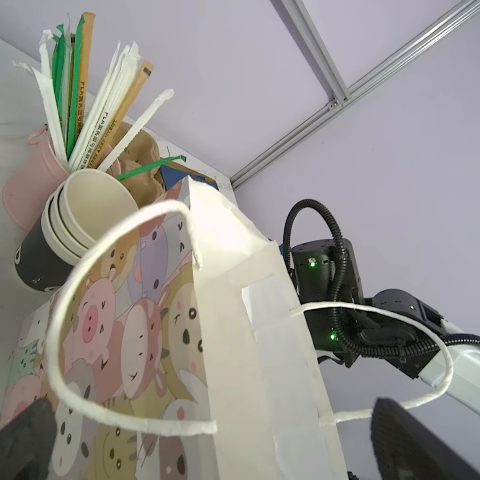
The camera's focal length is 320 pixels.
Operator: what's the forward distance to the pink cup located at <34, 182> from the fingertips along the gripper's pointing direction
(Unit: metres)
Robot: 0.285 meters
